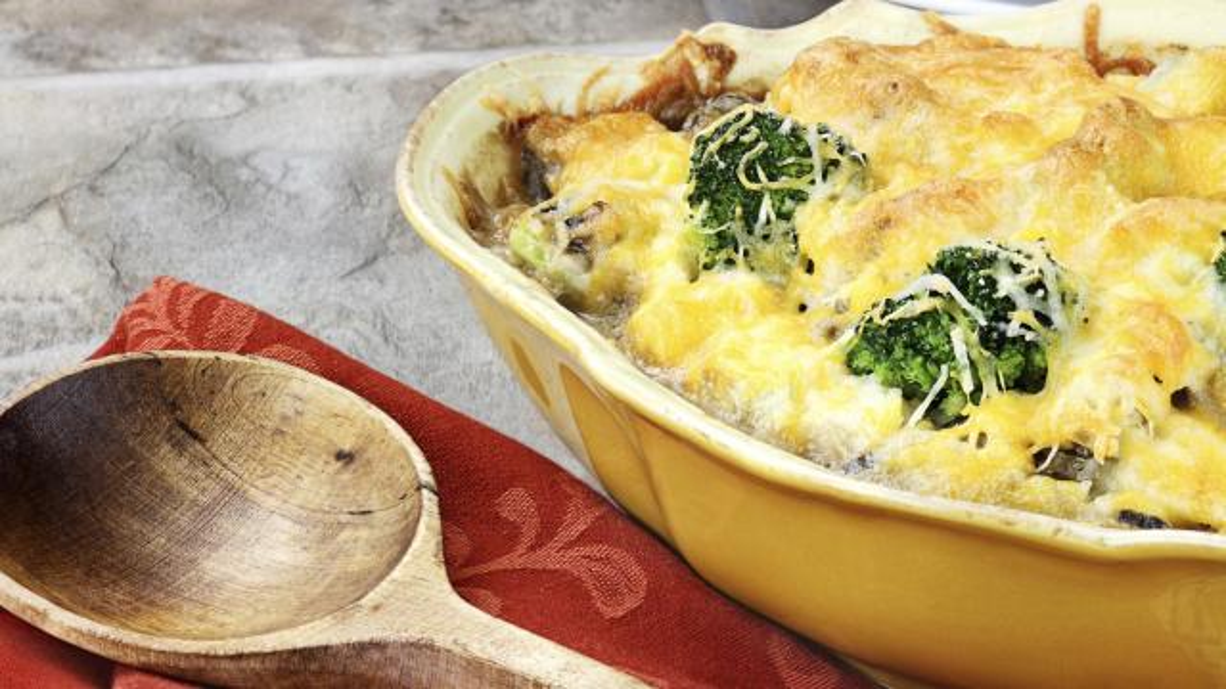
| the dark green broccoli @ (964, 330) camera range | 0.463m |
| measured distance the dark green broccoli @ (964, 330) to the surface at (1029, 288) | 0.017m |
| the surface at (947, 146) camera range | 0.531m |
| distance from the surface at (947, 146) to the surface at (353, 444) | 0.152m |
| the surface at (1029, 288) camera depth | 0.468m |
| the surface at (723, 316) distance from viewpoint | 0.500m |
